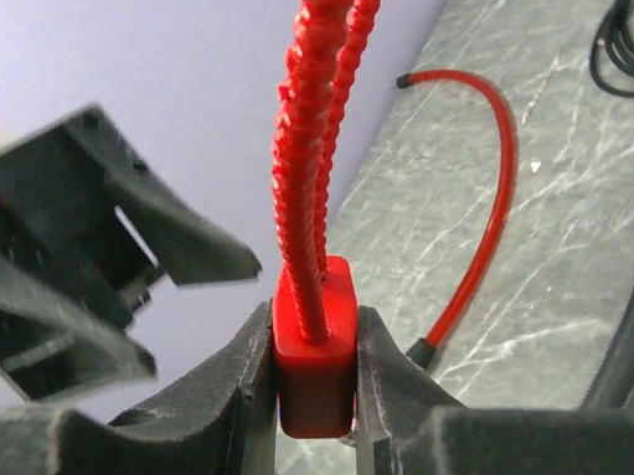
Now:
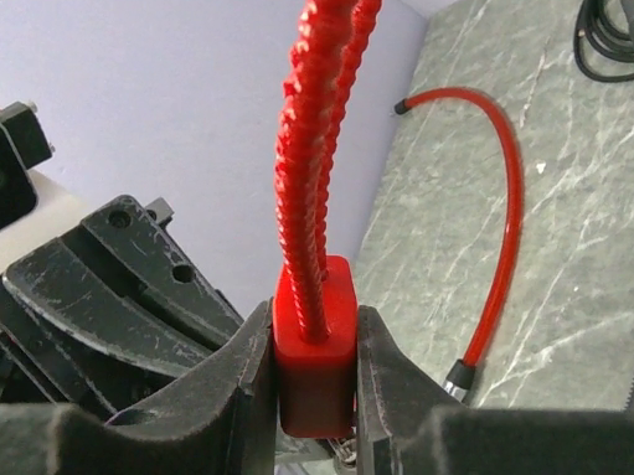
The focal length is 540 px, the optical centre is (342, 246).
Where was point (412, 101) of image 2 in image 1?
[416, 77]
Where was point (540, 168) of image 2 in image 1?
[534, 166]
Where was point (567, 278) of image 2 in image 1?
[542, 278]
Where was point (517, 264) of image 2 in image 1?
[495, 256]
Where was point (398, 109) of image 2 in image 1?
[400, 83]
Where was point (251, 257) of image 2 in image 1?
[226, 203]
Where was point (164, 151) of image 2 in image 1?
[156, 77]
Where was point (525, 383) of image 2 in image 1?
[482, 371]
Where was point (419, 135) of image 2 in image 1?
[417, 113]
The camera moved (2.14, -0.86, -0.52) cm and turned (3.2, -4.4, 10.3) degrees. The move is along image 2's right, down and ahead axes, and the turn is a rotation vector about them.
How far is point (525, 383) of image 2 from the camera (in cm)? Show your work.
Same point in image 1: (482, 371)
Lens distortion: small
Corrected for the turn = (482, 371) rotated by (-3.2, 4.4, -10.3) degrees = (553, 375)
Parallax in x = 553 - 525 = 28 px
Pixels from centre = 553 - 342 = 211 px
Depth = (focal length * move right - pixels from centre * move ahead) / parallax = (540 * 2.14 - 211 * (-0.52)) / 28 = (1155.6 - (-109.72)) / 28 = 1265.32 / 28 = 45.2 cm
